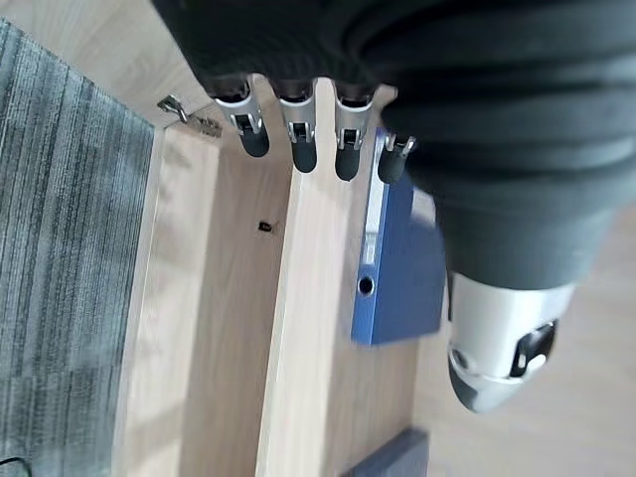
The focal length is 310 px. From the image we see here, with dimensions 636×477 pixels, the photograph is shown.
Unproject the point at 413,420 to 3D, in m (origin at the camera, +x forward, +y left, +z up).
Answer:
(0.564, -0.165, -0.300)

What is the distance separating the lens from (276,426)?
28.8 cm

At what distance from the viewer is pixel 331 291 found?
32.7 centimetres

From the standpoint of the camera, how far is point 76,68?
46.9 cm

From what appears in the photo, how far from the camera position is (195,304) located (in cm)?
56.4

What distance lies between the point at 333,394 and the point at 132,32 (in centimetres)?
49.4

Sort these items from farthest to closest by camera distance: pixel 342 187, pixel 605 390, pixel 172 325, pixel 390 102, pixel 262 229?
pixel 262 229 > pixel 172 325 > pixel 605 390 > pixel 342 187 > pixel 390 102

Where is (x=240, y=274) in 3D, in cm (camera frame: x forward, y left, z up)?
(61.9, 16.5, -3.7)

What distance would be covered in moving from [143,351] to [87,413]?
21.9 cm

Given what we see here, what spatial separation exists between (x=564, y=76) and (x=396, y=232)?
324mm

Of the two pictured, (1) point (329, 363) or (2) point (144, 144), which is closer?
(1) point (329, 363)

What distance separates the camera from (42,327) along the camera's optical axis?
0.534 meters

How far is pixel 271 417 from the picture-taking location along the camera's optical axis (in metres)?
0.281

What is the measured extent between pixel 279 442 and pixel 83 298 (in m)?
0.500

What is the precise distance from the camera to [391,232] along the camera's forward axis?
1.164 feet

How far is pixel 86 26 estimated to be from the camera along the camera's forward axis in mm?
386

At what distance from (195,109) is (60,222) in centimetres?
31.5

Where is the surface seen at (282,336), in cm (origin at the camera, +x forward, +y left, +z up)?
(28.3, 3.7, -7.4)

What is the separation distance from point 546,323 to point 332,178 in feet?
0.887

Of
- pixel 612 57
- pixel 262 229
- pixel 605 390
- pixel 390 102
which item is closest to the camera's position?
pixel 612 57

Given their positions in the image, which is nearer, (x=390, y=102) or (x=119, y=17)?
(x=390, y=102)

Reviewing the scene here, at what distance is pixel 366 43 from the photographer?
0.181 feet
